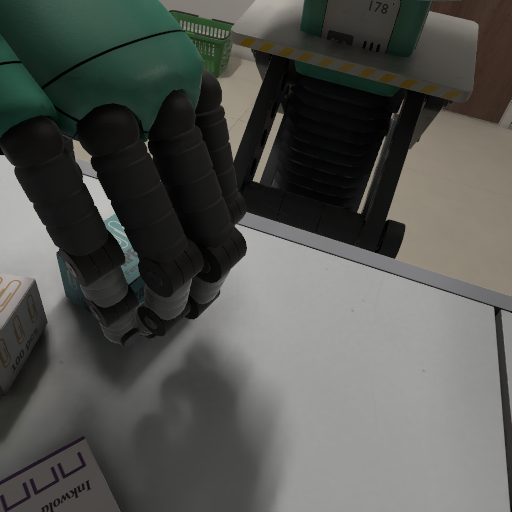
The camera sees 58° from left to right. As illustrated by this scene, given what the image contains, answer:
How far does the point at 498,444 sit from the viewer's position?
19.7 centimetres

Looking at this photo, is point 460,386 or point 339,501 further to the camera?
point 460,386

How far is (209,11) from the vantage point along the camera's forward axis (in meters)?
2.804

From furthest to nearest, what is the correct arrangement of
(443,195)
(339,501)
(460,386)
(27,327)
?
(443,195)
(460,386)
(27,327)
(339,501)

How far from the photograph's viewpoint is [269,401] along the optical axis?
7.79 inches

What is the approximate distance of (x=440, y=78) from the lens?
50.8cm

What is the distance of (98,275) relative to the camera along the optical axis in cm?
13.4

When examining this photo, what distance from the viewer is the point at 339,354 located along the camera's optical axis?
221 mm

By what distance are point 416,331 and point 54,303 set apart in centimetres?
18.3

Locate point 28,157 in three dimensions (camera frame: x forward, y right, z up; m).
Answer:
(0.114, -0.057, 0.024)

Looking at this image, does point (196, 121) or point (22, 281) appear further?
point (22, 281)

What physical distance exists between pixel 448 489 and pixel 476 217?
1.983 meters

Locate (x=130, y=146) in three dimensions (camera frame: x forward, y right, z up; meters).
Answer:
(0.126, -0.035, 0.030)

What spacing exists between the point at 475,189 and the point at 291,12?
1.814 metres

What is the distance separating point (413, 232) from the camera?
5.941 ft

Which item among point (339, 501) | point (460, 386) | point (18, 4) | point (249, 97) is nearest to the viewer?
point (18, 4)

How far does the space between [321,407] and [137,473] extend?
0.262 feet

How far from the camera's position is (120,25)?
12.6cm

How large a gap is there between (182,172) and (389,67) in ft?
1.481

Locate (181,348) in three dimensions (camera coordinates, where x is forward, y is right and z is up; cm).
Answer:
(21.2, -3.5, -4.3)

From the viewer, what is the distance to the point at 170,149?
0.452 feet

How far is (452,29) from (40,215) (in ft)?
2.055

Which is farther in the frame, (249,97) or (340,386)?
(249,97)
